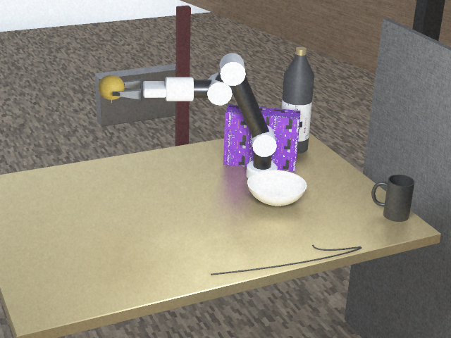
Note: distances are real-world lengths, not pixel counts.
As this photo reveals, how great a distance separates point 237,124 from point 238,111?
0.04m

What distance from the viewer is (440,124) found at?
7.650 ft

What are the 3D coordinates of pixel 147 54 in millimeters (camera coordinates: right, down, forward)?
(-560, -823, 5705)

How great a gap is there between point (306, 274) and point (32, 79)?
12.293ft

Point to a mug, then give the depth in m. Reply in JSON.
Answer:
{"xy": [396, 197], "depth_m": 1.988}

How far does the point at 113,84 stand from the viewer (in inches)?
80.50

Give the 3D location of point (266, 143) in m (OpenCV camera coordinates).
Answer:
(0.109, -0.069, 2.126)

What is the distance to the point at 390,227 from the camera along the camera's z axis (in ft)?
6.54

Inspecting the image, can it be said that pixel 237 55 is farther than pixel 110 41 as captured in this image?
No

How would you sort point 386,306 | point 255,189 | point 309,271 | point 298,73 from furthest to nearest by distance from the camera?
point 386,306
point 298,73
point 255,189
point 309,271

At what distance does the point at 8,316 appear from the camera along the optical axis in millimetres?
1641

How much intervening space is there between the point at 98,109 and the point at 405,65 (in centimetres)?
247.2

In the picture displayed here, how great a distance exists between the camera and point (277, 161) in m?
2.24

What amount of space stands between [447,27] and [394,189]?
328.4 centimetres

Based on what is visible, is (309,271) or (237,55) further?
(237,55)

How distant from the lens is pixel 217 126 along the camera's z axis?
4.62 m

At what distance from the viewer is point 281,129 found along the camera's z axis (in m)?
2.19

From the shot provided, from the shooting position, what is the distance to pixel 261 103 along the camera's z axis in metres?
4.96
